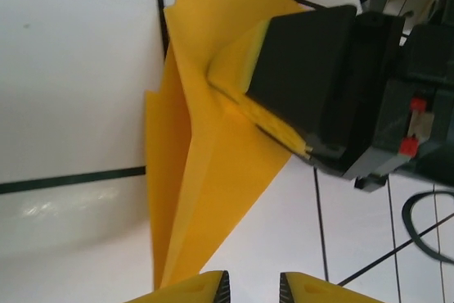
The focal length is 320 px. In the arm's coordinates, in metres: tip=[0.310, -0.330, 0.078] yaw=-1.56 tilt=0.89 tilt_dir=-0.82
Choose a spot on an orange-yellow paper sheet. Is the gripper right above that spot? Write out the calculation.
Orange-yellow paper sheet: pixel (211, 162)
Where the gripper would land: (154, 255)
Gap right in the picture ≈ 0.028 m
Gap up in the picture ≈ 0.043 m
Picture right, in the arm's axes = (cos(yaw), sin(yaw)) = (cos(-1.56), sin(-1.56)) = (0.011, -1.000)
Picture up, in the arm's axes = (-sin(yaw), cos(yaw)) = (1.000, 0.011)
Move = gap right * picture right + gap up * picture up = 0.028 * (0.011, -1.000) + 0.043 * (1.000, 0.011) = (0.043, -0.028) m
New position = tip + move = (0.310, -0.330) + (0.043, -0.028) = (0.353, -0.358) m
Distance to move = sqrt(0.043^2 + (-0.028)^2) = 0.051 m
Lined up (within 0.02 m)? 0.051 >= 0.02, so no
